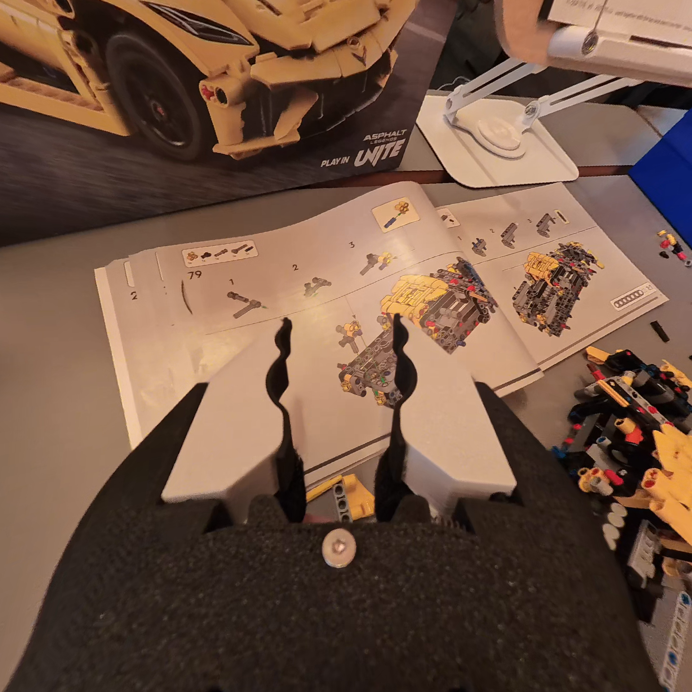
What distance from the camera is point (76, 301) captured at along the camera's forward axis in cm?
19.0

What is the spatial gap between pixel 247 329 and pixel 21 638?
0.179m

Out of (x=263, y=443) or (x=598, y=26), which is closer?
(x=263, y=443)

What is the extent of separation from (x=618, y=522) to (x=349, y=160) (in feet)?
1.107

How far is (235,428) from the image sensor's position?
7.6 cm

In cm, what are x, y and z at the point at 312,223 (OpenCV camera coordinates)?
(-2.9, -10.4, 24.6)

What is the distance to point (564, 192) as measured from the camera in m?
0.377

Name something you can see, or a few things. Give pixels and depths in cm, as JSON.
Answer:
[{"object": "open instruction booklet", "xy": [262, 284], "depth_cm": 22.4}]

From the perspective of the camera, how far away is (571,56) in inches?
8.64

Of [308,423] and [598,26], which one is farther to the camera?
[598,26]

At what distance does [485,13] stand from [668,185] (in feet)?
11.006

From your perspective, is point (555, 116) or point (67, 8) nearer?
point (67, 8)

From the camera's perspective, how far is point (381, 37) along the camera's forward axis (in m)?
0.200

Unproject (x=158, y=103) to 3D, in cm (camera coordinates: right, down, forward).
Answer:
(-10.9, -14.1, 16.9)

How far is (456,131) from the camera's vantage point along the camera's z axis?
37.3 cm

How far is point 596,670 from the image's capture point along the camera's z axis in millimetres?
38

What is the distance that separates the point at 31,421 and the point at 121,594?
0.178 metres

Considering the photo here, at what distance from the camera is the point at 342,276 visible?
231 mm
